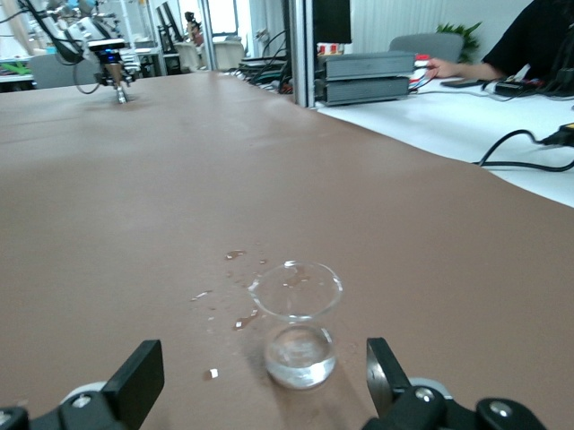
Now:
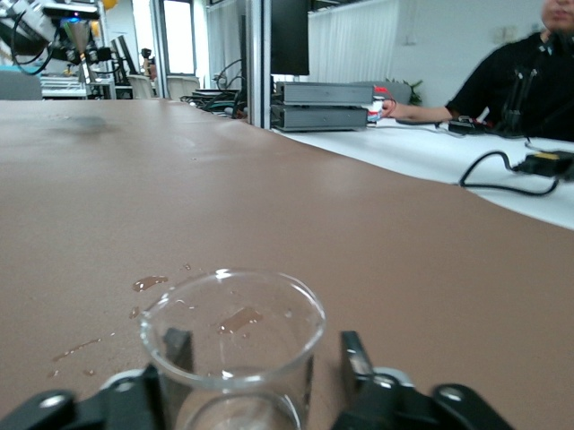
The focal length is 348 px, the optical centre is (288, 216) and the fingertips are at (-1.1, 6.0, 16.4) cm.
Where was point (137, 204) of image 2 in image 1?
[212, 192]
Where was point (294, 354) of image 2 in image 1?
[326, 305]
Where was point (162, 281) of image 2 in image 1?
[242, 253]
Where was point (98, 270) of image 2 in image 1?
[198, 246]
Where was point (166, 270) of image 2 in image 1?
[243, 245]
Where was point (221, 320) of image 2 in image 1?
[285, 279]
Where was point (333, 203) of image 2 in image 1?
[366, 186]
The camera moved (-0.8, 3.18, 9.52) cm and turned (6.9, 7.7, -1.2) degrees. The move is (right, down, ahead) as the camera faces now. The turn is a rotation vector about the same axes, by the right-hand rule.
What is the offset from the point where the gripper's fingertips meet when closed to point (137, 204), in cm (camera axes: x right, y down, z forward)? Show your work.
Same point in image 1: (212, 192)
Lens distortion: small
With the camera's turn undone = (212, 192) rotated by (-6.9, -7.7, 1.2) degrees = (161, 232)
Parallax in y = 232 - 204 = 28 px
Pixels from centre = 232 - 216 = 16 px
Depth = (focal length × move down - pixels from centre × move ahead) / parallax = (348 × 3.18 - 16 × 9.52) / 28 = (1106.64 - 152.32) / 28 = 954.32 / 28 = 34.1 cm
Right of the camera ≈ -15.0 cm
Down from the camera ≈ -1.2 cm
Offset = (right, down, depth) - fingertips = (-15.0, -1.2, 34.1) - (-1.1, 6.0, 16.4) = (-13.9, -7.2, 17.7) cm
Would closing now pinch that exact spot? no
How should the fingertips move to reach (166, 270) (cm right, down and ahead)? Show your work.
Same point in image 1: (243, 245)
Lens distortion: small
With the camera's turn undone = (243, 245) rotated by (-6.9, -7.7, 1.2) degrees = (192, 288)
Parallax in x = 192 - 166 = 26 px
Pixels from centre = 192 - 288 = -96 px
Depth = (focal length × move right - pixels from centre × move ahead) / parallax = (348 × (-0.8) - (-96) × 9.52) / 26 = (-278.4 - (-913.92)) / 26 = 635.52 / 26 = 24.4 cm
Right of the camera = (x - centre x) × depth / focal length = (166 - 288) × 24.4 / 348 = -8.6 cm
Down from the camera = (y - centre y) × depth / focal length = (270 - 216) × 24.4 / 348 = 3.8 cm
Offset = (right, down, depth) - fingertips = (-8.6, 3.8, 24.4) - (-1.1, 6.0, 16.4) = (-7.5, -2.2, 8.0) cm
Would closing now pinch that exact spot? no
